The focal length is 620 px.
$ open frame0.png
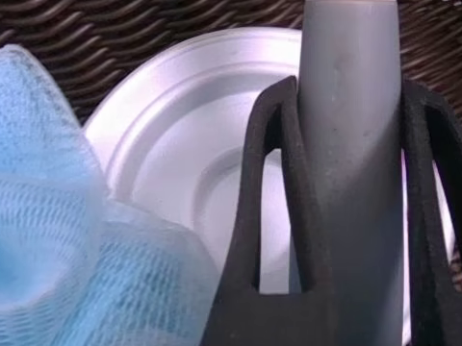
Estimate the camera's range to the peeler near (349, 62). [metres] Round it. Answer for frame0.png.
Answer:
About 0.11 m
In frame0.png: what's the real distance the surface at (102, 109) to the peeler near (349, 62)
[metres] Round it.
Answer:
About 0.09 m
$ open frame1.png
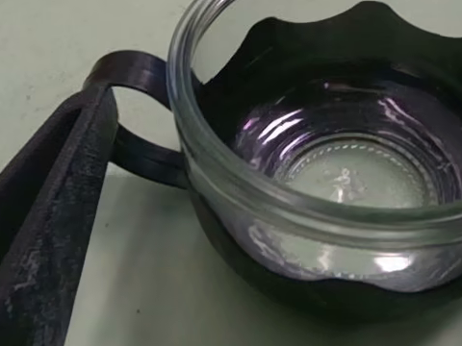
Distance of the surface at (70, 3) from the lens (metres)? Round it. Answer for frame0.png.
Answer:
About 0.17 m
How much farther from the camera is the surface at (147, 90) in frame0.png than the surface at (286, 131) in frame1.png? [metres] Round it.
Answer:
0.04 m
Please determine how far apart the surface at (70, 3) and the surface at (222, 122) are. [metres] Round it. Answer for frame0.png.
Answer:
About 0.05 m
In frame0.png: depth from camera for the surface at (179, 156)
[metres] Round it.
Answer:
About 0.18 m
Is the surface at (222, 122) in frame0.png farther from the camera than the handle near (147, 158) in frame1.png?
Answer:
Yep
